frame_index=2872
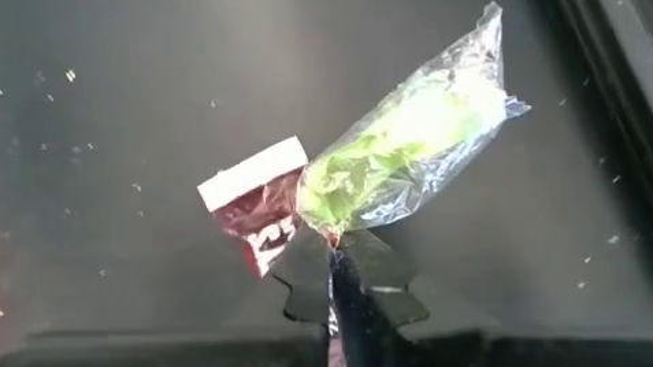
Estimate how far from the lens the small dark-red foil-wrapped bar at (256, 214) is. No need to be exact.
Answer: 5 in, roughly.
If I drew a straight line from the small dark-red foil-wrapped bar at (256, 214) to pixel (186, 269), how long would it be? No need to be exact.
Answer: I'd say 1 in.
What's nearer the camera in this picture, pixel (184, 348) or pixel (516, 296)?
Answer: Pixel (184, 348) sits closer.
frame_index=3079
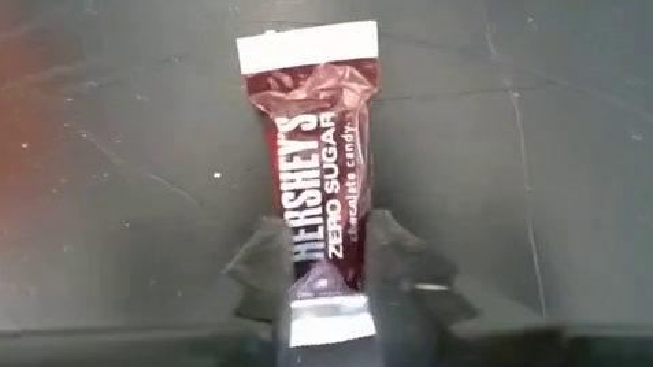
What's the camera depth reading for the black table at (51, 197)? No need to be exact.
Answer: Close to 4 in.
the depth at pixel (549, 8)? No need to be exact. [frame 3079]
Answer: The camera is 4 in from pixel (549, 8).
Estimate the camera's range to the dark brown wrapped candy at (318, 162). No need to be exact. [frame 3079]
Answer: 4 in or so.
